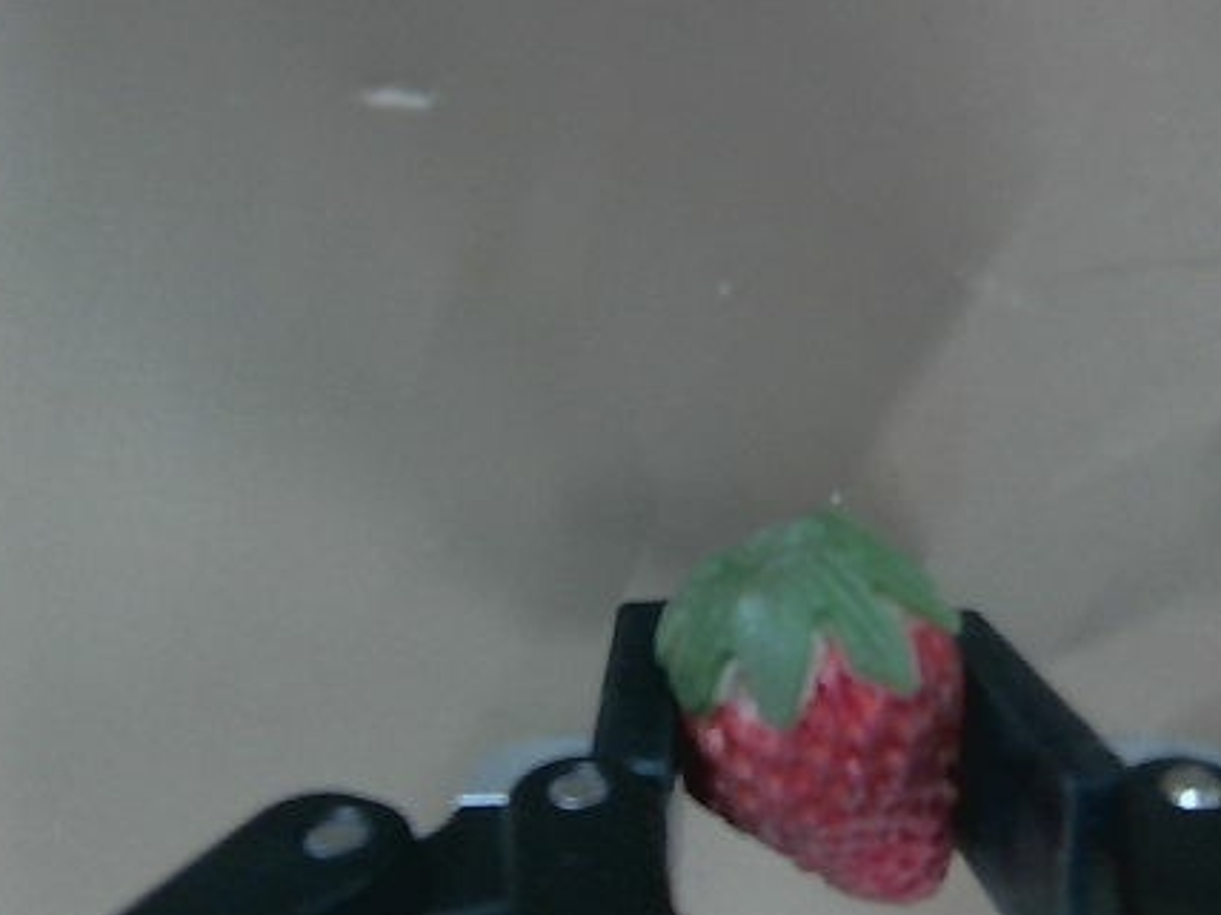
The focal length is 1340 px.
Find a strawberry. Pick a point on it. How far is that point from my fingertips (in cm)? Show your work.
Where the fingertips would meet: at (810, 682), depth ≈ 15.9 cm
Strawberry: at (802, 647), depth ≈ 12.6 cm
Ahead = object depth - fingertip depth = 12.6 - 15.9 = -3.3 cm
Right of the fingertips ≈ -0.3 cm
Down from the fingertips ≈ -1.1 cm
Straight-line distance = sqrt(ahead^2 + right^2 + down^2) = sqrt((-3.3)^2 + (-0.3)^2 + (-1.1)^2) = 3.5 cm
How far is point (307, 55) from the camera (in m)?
0.119
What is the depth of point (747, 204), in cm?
12.5
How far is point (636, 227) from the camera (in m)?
0.127
